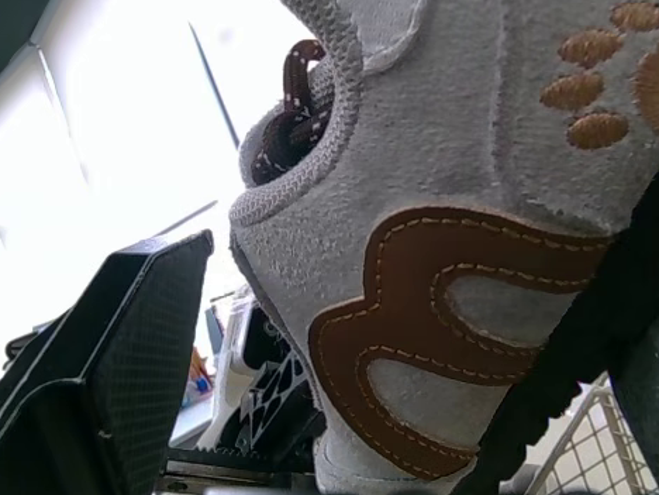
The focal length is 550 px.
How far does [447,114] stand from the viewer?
67 mm

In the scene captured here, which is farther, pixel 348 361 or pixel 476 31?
pixel 348 361

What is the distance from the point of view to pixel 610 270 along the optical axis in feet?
0.244

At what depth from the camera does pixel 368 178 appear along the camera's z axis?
7.3cm

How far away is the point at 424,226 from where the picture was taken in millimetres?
72

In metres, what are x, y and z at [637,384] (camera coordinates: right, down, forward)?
(0.047, 0.021, 0.082)

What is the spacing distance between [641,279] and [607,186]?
0.018m

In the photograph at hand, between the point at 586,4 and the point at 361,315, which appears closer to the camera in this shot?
the point at 586,4

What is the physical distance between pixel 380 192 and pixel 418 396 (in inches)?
1.40

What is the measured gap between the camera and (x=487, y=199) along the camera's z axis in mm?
68

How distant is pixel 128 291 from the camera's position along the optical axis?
7.4 cm

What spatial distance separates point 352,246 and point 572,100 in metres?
0.034

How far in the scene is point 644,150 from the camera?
0.208 feet

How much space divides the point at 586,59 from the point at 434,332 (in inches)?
1.63

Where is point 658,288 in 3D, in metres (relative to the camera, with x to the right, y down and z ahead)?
(0.046, 0.006, 0.075)

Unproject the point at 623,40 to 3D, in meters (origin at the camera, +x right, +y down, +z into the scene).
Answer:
(0.033, -0.024, 0.060)

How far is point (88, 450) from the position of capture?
0.068 metres

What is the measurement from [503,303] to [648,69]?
0.034 meters

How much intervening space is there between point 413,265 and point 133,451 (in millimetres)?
44

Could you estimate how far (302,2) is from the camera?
70 mm

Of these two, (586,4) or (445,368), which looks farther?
(445,368)
